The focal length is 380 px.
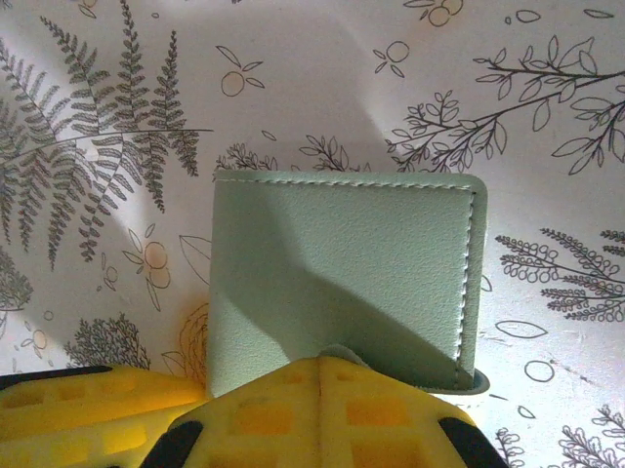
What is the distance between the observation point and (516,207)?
94 mm

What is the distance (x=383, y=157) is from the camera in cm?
10.5

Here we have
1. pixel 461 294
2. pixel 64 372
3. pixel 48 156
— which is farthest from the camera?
pixel 48 156

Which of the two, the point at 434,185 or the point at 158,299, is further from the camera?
the point at 158,299

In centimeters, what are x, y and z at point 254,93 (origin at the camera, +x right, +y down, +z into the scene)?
(-1.9, -4.4, 11.8)

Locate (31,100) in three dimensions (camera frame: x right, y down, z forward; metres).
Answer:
(-0.119, -0.056, 0.158)

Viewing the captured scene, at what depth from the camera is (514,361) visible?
0.10 meters

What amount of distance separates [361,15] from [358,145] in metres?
0.04

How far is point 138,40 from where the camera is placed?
0.439 feet

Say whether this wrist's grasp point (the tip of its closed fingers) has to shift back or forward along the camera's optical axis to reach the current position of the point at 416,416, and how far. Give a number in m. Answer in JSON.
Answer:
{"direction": "back", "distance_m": 0.029}

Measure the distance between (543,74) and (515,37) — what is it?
0.037ft

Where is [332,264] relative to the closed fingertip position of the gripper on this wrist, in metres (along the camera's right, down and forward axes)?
(0.003, -0.028, 0.003)

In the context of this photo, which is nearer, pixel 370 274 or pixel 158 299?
pixel 370 274

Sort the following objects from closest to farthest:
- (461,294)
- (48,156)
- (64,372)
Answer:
1. (461,294)
2. (64,372)
3. (48,156)

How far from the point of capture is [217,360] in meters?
0.11

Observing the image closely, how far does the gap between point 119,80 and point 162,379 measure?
0.11 meters

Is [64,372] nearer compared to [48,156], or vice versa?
[64,372]

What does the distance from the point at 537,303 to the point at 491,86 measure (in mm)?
55

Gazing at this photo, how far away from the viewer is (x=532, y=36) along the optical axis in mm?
89

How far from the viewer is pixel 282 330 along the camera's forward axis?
0.10 m

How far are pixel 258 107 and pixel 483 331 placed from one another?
0.301ft

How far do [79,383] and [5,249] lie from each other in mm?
95

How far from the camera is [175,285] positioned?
5.38 inches

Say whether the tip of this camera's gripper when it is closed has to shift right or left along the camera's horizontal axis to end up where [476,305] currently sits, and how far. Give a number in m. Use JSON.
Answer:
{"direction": "right", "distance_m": 0.035}

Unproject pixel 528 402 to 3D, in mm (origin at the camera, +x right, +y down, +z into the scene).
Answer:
(55, 43, 96)

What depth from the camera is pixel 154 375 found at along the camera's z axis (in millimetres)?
130

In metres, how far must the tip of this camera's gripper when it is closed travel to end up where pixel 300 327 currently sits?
0.01
